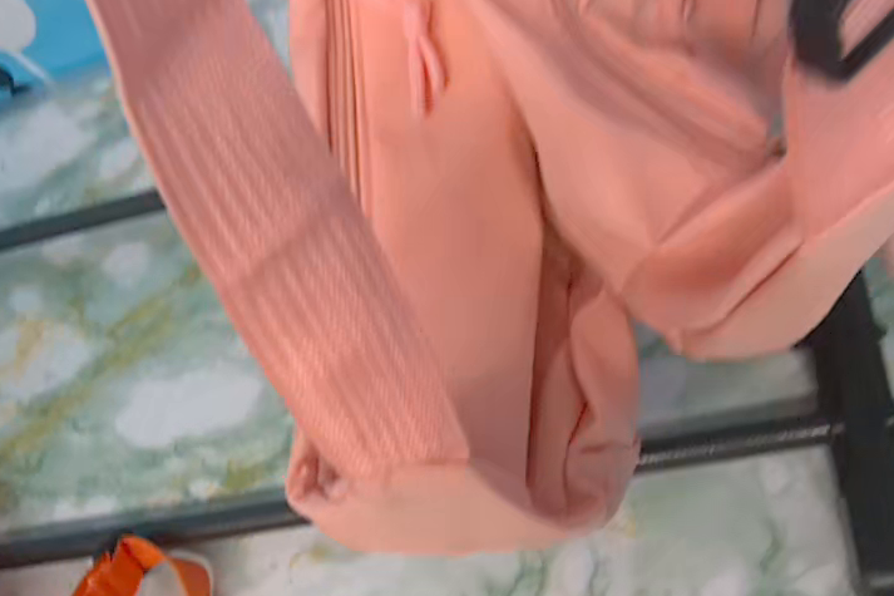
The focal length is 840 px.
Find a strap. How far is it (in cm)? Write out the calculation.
Pixel: (265, 211)
Opposite edges: (123, 101), (260, 28)
Apparent size = √((260 − 123)² + (101 − 28)²) = 155 px
Physical size ≈ 2.8 cm
Depth = focal length × physical size ÷ apparent size = 840 × 2.8 ÷ 155 = 15.2 cm
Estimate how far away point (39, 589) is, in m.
0.43
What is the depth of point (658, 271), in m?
0.26
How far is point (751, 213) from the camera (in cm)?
22.5
